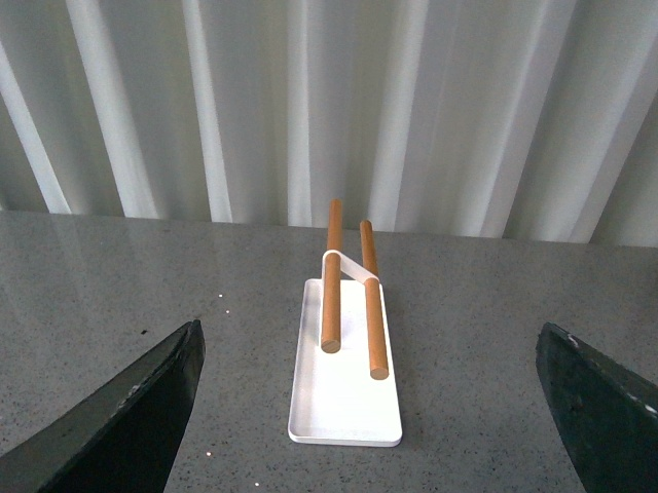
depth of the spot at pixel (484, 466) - 36.1 centimetres
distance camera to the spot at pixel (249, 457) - 36.1 centimetres
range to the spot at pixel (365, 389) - 42.8 centimetres
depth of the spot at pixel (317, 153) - 65.0 centimetres
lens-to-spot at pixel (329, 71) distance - 58.5 centimetres
